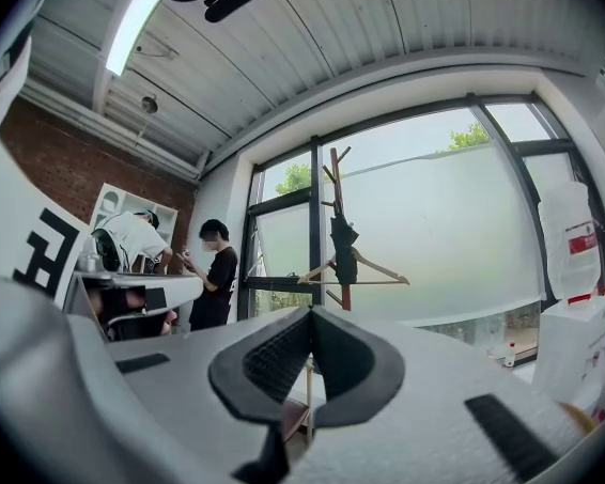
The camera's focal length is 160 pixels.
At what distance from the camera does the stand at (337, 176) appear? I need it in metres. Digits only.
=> 0.660
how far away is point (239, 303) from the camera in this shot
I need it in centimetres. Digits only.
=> 165.1
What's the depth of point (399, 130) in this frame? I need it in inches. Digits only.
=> 44.5
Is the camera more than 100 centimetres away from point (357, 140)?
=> yes
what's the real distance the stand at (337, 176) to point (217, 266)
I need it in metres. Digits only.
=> 1.043
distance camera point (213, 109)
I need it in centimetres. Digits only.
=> 141.6
